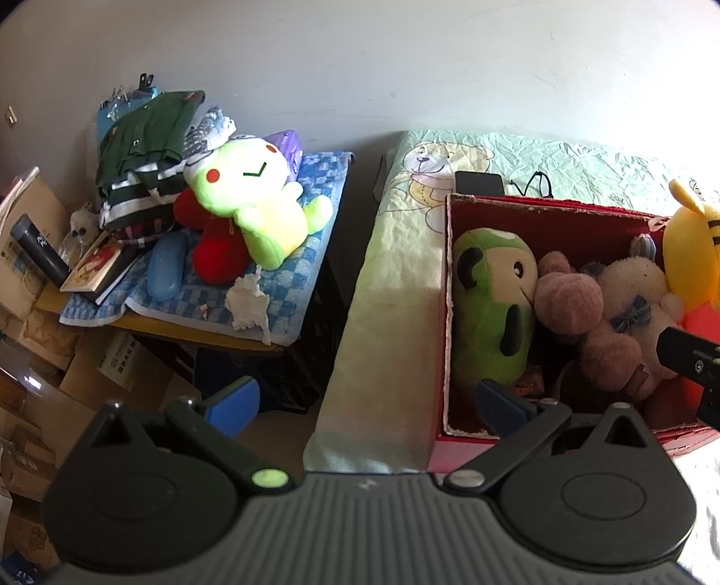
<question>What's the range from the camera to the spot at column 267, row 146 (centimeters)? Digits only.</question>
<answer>39.4</answer>
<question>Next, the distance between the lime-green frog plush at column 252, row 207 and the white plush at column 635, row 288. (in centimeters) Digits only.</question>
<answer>39.6</answer>
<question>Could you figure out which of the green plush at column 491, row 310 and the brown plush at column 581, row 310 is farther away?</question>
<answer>green plush</answer>
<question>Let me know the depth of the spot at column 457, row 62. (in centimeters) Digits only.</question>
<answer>47.4</answer>
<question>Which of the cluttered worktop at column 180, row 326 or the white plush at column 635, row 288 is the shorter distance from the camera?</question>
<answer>white plush</answer>
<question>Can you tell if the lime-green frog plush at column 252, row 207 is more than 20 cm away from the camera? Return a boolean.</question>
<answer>true</answer>
